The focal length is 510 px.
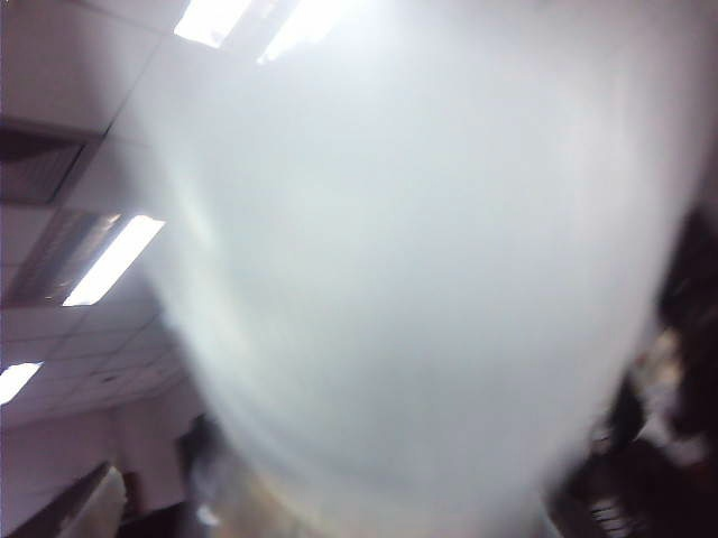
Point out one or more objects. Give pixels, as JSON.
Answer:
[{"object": "blurred whitish mass", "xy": [426, 280]}]

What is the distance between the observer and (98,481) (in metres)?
0.088
